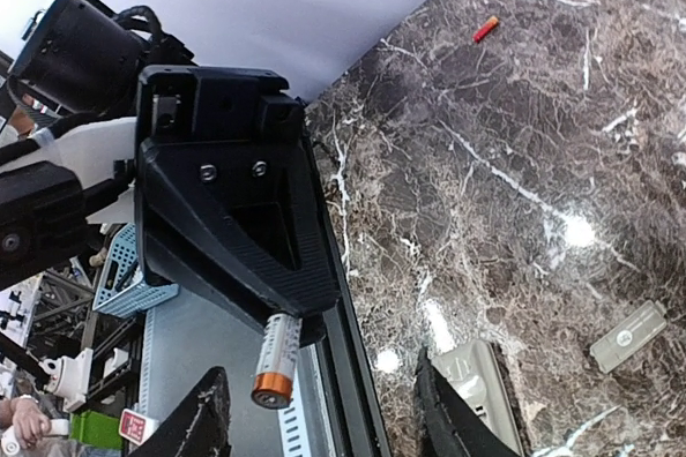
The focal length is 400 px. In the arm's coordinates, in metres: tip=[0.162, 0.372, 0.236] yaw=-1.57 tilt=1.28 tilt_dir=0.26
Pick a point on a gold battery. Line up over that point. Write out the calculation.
Gold battery: pixel (273, 384)
Going straight down, the gripper lands at: (529, 418)
Gap right in the picture ≈ -0.006 m
Gap up in the picture ≈ -0.001 m
Picture right, in the arm's axes = (cos(yaw), sin(yaw)) = (cos(-1.57), sin(-1.57)) = (0.001, -1.000)
Picture up, in the arm's axes = (-sin(yaw), cos(yaw)) = (1.000, 0.001)
Move = gap right · picture right + gap up · picture up = -0.006 · (0.001, -1.000) + (-0.001) · (1.000, 0.001) = (-0.001, 0.006) m
New position = tip + move = (0.162, 0.372) + (-0.001, 0.006) = (0.161, 0.378) m
Distance to move = √((-0.001)² + 0.006²) = 0.006 m
Lined up already (within 0.02 m)? 0.006 < 0.02, so yes
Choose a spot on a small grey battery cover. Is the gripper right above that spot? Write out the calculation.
Small grey battery cover: pixel (642, 327)
Going straight down, the gripper lands at: (529, 418)
Gap right in the picture ≈ 0.097 m
Gap up in the picture ≈ 0.034 m
Picture right, in the arm's axes = (cos(yaw), sin(yaw)) = (cos(-1.57), sin(-1.57)) = (0.001, -1.000)
Picture up, in the arm's axes = (-sin(yaw), cos(yaw)) = (1.000, 0.001)
Move = gap right · picture right + gap up · picture up = 0.097 · (0.001, -1.000) + 0.034 · (1.000, 0.001) = (0.034, -0.097) m
New position = tip + move = (0.162, 0.372) + (0.034, -0.097) = (0.196, 0.275) m
Distance to move = √(0.034² + (-0.097)²) = 0.103 m
Lined up (within 0.02 m)? 0.103 ≥ 0.02, so no
